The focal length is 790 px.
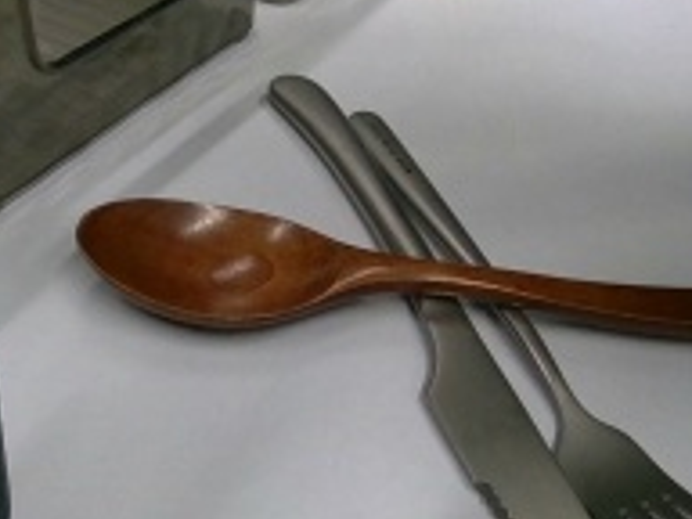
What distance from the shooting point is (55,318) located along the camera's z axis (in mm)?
192

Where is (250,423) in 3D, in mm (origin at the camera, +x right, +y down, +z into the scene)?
(-22, 38, 176)

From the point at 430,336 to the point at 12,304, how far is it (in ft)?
0.35

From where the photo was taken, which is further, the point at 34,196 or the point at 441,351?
the point at 34,196

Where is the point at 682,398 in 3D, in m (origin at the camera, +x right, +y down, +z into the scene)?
(0.085, 0.035, 0.199)

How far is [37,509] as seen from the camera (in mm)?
154

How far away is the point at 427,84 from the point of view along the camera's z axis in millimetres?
297

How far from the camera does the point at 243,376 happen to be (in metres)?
0.19

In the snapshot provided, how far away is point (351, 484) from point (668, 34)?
27.2 centimetres

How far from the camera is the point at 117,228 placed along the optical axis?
0.19m

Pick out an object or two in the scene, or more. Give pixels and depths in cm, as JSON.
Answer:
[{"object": "wooden spoon", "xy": [308, 272], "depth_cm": 19.9}]

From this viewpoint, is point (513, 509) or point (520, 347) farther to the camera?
point (520, 347)

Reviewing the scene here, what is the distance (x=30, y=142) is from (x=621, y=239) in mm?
176

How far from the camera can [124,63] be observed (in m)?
0.24

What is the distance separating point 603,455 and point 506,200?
0.10m

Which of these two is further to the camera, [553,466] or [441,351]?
[441,351]

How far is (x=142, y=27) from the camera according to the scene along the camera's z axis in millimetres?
244

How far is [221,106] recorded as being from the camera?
0.27 metres
